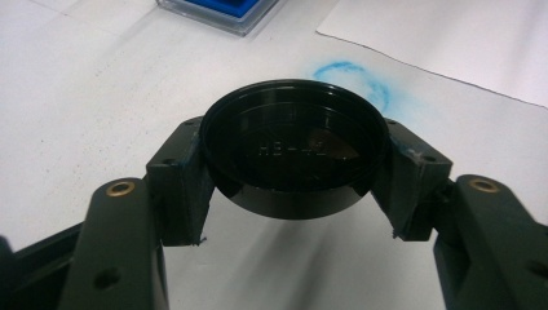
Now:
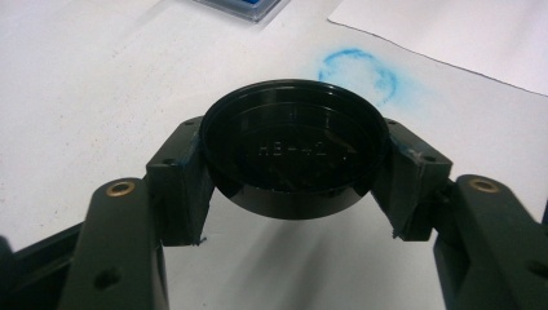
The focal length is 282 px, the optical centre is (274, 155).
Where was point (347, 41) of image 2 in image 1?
[336, 54]
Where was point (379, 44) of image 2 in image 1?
[370, 56]
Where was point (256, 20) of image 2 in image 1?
[243, 33]
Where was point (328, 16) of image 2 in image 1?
[317, 27]
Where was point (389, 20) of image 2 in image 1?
[380, 30]
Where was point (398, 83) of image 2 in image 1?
[391, 96]
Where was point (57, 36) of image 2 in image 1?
[39, 54]
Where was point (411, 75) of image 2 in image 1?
[404, 88]
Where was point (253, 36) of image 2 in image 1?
[241, 50]
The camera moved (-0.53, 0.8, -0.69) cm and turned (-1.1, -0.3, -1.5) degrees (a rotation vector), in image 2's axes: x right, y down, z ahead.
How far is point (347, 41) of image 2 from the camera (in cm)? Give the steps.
In image 1: (336, 54)
Lens distortion: small
Corrected for the turn = (336, 54) rotated by (1.1, 0.3, 1.5) degrees = (341, 49)
Shift in y = 49 - 41 = 8 px, too small to triangulate
Depth ≈ 18.5 cm
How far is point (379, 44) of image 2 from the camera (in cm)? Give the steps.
In image 1: (370, 56)
Lens distortion: small
Corrected for the turn = (370, 56) rotated by (1.1, 0.3, 1.5) degrees = (375, 52)
Shift in y = 52 - 44 = 8 px, too small to triangulate
Depth ≈ 18.2 cm
